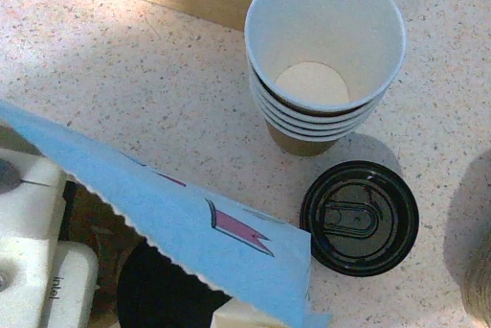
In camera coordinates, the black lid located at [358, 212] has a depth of 305 millimetres.
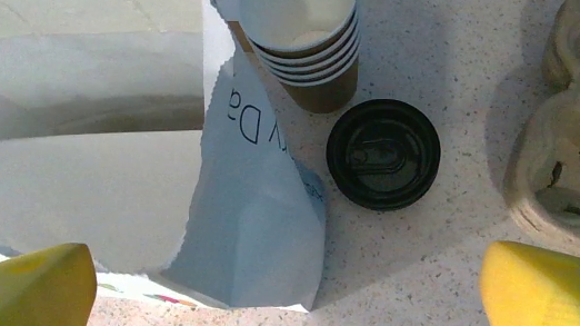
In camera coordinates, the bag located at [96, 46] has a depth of 262 millimetres.
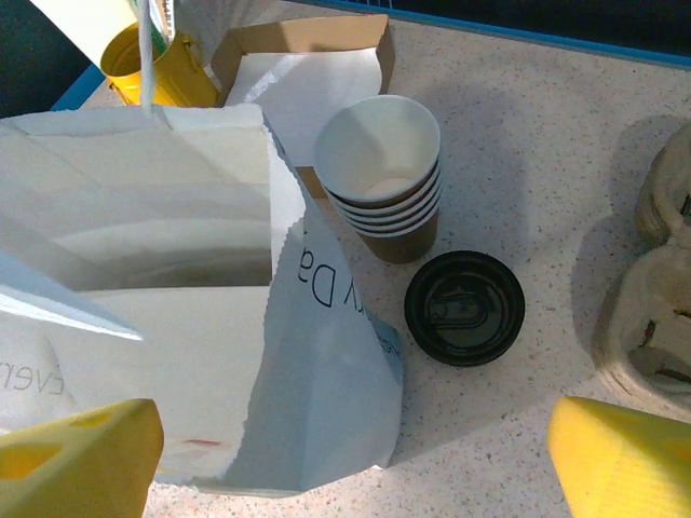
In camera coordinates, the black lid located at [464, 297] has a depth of 342 millimetres.
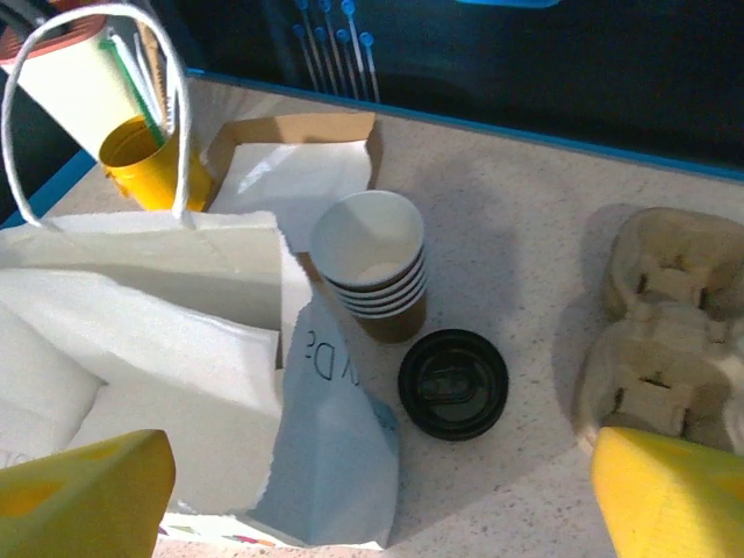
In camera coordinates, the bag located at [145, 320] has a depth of 222 millimetres.
